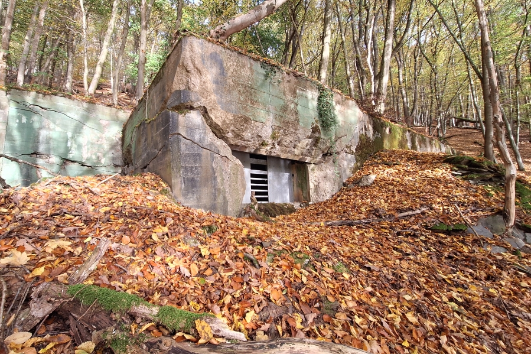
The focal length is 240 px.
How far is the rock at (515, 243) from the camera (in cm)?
383.4
